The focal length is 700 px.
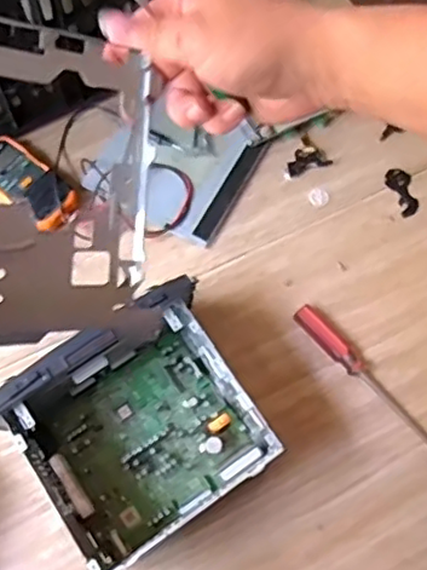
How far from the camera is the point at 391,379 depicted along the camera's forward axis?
704mm

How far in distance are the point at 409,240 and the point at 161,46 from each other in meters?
0.475

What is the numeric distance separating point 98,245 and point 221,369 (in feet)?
0.953

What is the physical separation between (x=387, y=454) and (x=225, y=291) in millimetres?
224

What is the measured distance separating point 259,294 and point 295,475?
0.180 metres

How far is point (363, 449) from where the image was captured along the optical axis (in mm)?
681

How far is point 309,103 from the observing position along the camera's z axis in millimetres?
373

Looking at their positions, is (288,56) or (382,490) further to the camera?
(382,490)

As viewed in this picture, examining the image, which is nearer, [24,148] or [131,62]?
[131,62]

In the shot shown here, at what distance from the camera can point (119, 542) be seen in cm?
63.1

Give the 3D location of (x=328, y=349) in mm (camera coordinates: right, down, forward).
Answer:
(114, 63, 699)

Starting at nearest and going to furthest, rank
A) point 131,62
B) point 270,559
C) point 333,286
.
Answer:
point 131,62, point 270,559, point 333,286

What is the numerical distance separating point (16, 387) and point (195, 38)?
1.120ft

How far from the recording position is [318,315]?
71.5 centimetres

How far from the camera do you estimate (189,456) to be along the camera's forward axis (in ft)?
2.178

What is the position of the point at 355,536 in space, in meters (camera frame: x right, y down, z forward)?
(0.131, 0.233, 0.660)

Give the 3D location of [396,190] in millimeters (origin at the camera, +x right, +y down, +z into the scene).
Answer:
(203, -105, 774)

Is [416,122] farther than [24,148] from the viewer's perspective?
No

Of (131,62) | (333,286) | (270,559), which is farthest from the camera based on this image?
(333,286)

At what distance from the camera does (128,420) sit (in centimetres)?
67.2

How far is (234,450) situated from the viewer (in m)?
0.665

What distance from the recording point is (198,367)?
667 millimetres

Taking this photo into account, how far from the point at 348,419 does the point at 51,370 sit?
296mm
